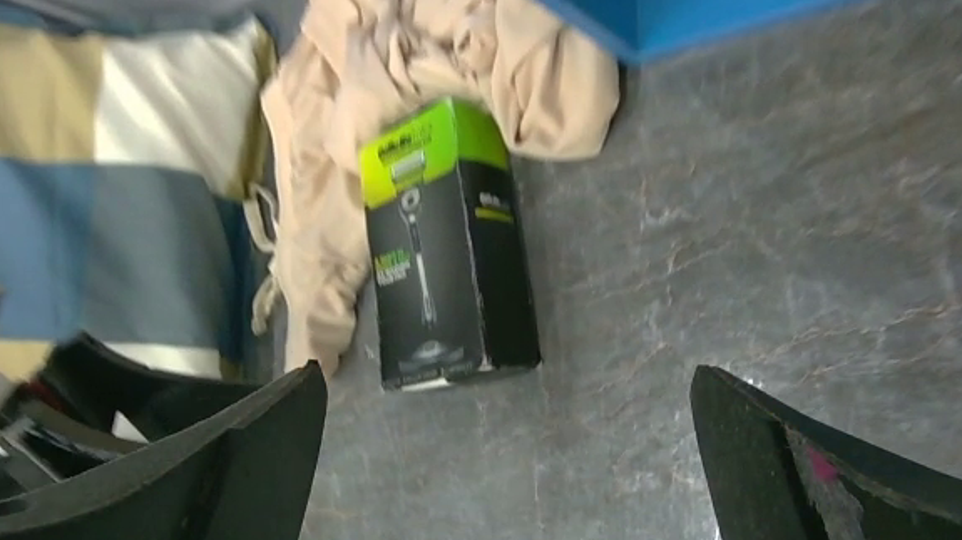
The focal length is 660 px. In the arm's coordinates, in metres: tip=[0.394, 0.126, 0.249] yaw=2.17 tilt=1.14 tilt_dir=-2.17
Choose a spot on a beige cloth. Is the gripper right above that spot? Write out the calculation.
Beige cloth: pixel (404, 7)
Going straight down, the gripper lands at: (799, 385)
Gap right in the image ≈ -0.265 m
Gap up in the image ≈ 0.293 m
Image right, in the arm's axes = (cos(yaw), sin(yaw)) = (cos(2.17), sin(2.17)) = (-0.564, 0.826)
Image up, in the arm's axes = (-sin(yaw), cos(yaw)) = (-0.826, -0.564)
Move = gap right * image right + gap up * image up = -0.265 * (-0.564, 0.826) + 0.293 * (-0.826, -0.564) = (-0.093, -0.384) m
Target = tip + move = (0.394, 0.126) + (-0.093, -0.384) = (0.301, -0.258) m
Distance to move = sqrt((-0.093)^2 + (-0.384)^2) = 0.395 m
Lined up (within 0.02 m)? 0.395 >= 0.02, so no
